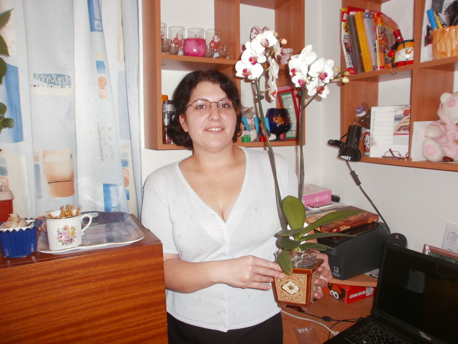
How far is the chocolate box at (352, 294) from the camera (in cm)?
134.1
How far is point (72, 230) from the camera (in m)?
0.795
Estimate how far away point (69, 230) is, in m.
0.795
